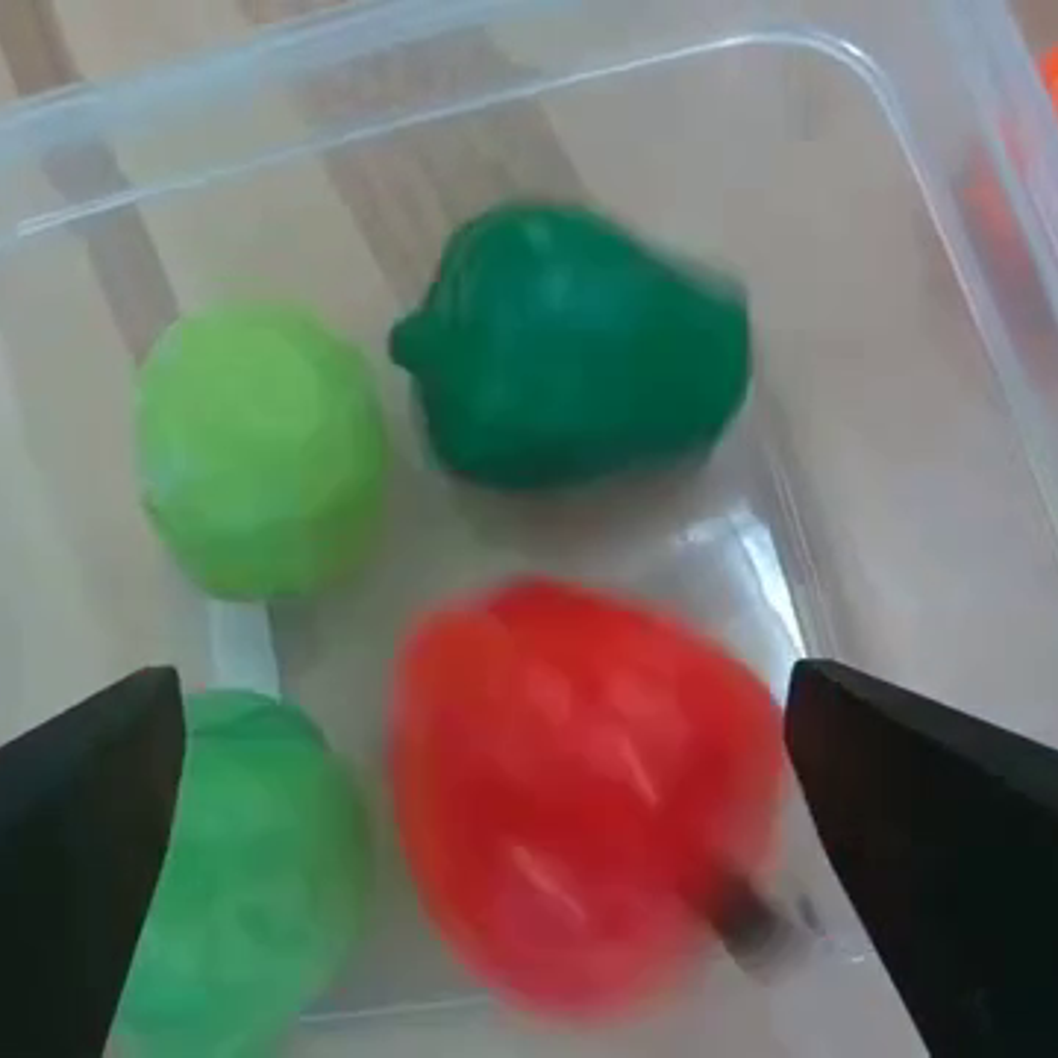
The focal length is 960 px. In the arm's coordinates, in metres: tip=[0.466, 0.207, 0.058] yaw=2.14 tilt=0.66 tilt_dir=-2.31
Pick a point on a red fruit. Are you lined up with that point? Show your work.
Red fruit: at (571, 780)
Spot straight below the gripper: (506, 715)
Error right in the image: about 0.008 m
Error up in the image: about -0.009 m
Image right, in the arm's axes = (cos(yaw), sin(yaw)) = (cos(2.14), sin(2.14)) = (-0.539, 0.842)
Image up, in the arm's axes = (-sin(yaw), cos(yaw)) = (-0.842, -0.539)
Move = error right * image right + error up * image up = 0.008 * (-0.539, 0.842) + (-0.009) * (-0.842, -0.539) = (0.003, 0.012) m
Target = tip + move = (0.466, 0.207) + (0.003, 0.012) = (0.469, 0.219) m
Length of the move = sqrt(0.003^2 + 0.012^2) = 0.012 m
Lined up (within 0.02 m)? 0.012 < 0.02, so yes
